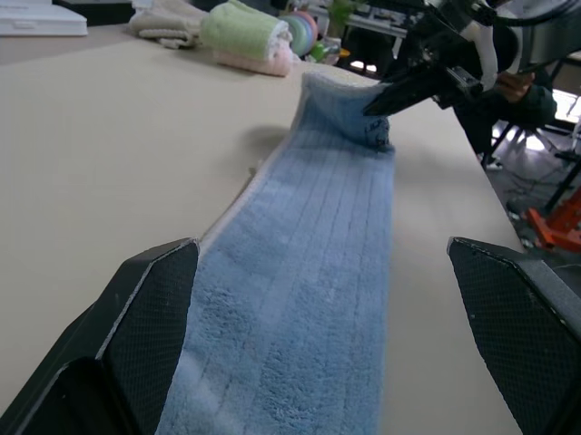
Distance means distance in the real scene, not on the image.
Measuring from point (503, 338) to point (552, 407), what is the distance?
0.02 metres

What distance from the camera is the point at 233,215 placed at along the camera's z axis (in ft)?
0.81

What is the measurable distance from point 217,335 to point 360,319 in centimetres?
7.6

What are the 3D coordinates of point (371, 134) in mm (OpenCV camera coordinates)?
(86, -91, 379)

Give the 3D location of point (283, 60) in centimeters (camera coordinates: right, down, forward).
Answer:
(-1.2, -27.2, 60.5)

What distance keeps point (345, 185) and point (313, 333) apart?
0.552 ft

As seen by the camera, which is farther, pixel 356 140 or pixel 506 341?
pixel 356 140

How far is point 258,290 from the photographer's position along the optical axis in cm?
19.1

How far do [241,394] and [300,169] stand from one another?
0.22 metres

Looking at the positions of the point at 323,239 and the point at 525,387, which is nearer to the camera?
the point at 525,387

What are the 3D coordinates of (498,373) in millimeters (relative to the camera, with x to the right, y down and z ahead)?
(45, 34, 77)

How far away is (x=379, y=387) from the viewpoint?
162 mm

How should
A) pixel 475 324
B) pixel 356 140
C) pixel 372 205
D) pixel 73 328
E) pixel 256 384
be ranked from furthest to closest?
pixel 356 140, pixel 372 205, pixel 256 384, pixel 475 324, pixel 73 328

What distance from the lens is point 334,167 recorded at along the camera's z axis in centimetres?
34.0

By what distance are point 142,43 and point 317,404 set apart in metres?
0.67

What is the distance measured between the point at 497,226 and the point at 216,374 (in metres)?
0.29

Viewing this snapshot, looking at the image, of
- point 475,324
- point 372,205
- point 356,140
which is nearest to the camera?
point 475,324

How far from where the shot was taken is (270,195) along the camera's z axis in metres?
0.28

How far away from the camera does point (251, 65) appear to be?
59.0cm

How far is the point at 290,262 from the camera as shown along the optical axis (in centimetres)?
21.7

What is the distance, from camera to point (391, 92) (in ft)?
1.09

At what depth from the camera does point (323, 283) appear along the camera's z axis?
0.21 metres
